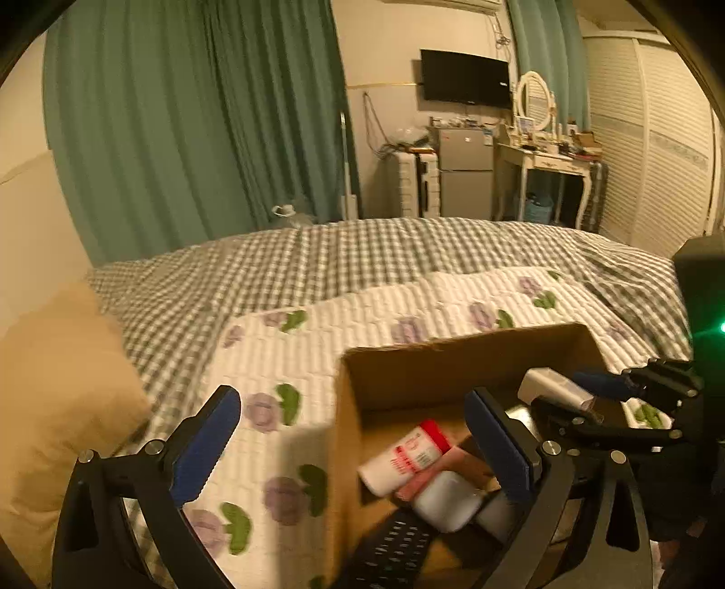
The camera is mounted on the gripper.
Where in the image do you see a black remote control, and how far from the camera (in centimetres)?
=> column 394, row 548, 13 centimeters
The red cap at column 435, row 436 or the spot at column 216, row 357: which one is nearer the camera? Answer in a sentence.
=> The red cap at column 435, row 436 is in front.
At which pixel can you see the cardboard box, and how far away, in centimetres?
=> column 435, row 363, 21 centimeters
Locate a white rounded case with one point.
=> column 447, row 501
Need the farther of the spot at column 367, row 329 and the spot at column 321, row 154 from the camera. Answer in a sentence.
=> The spot at column 321, row 154 is farther.
